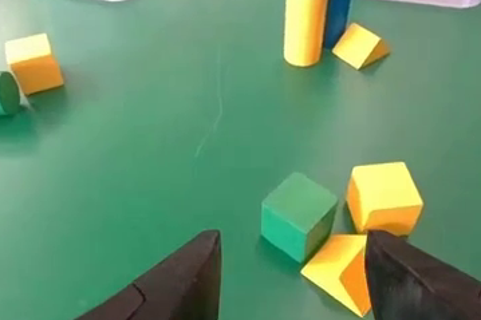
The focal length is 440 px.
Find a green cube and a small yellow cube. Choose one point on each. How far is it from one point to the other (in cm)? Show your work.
Green cube: at (299, 214), depth ≈ 22.0 cm
Small yellow cube: at (35, 64), depth ≈ 32.0 cm
Gap across the image ≈ 21.3 cm
Depth gap = 32.0 − 22.0 = 10.0 cm
Straight-line distance = √(gap across the image² + depth gap²) = √(21.3² + 10.0²) = 23.5 cm
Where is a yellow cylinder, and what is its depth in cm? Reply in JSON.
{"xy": [306, 20], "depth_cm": 31.9}
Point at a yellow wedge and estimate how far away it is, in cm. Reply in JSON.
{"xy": [343, 272], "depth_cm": 21.2}
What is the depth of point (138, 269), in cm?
23.6
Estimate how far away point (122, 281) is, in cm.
23.2
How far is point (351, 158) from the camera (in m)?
0.287
